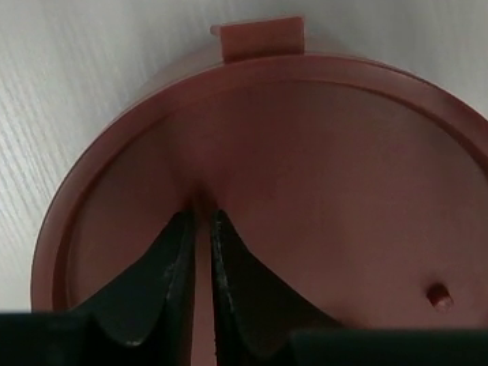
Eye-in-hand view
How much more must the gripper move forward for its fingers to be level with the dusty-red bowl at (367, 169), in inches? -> Still 0.2 inches.
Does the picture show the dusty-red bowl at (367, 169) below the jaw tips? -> No.
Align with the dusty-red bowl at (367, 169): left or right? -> Pretty sure it's right.
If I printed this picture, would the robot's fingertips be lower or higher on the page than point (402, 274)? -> The robot's fingertips are higher in the picture.
